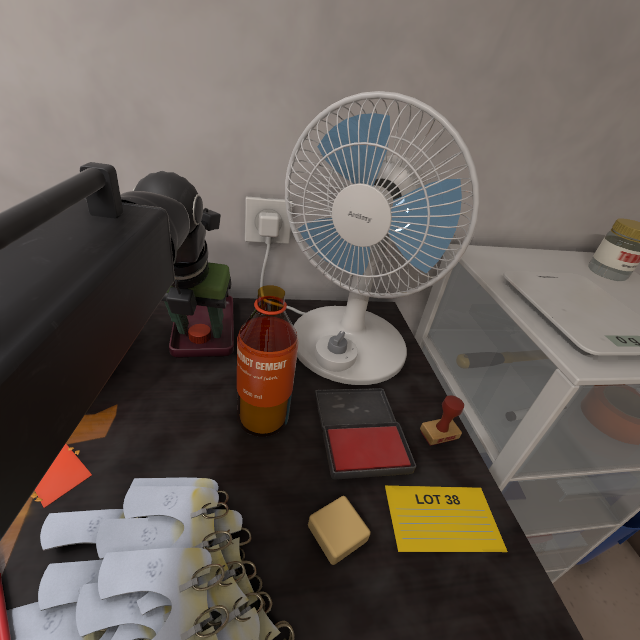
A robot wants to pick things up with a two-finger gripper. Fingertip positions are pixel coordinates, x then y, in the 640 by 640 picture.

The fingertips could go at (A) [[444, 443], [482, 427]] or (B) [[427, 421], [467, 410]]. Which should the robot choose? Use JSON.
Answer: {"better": "B", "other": "misses"}

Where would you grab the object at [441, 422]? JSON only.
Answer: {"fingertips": [[432, 416], [463, 415]]}

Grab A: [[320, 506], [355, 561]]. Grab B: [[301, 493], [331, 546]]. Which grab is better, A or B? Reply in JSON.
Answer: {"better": "A", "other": "finger_hits_object"}

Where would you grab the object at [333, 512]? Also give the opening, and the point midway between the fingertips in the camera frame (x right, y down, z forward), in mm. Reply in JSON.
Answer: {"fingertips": [[310, 550], [363, 514]], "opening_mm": 74, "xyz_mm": [20, 232, 418]}

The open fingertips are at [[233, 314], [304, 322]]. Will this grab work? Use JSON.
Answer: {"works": true}

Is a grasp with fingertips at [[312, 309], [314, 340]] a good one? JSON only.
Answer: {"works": false, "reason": "misses"}

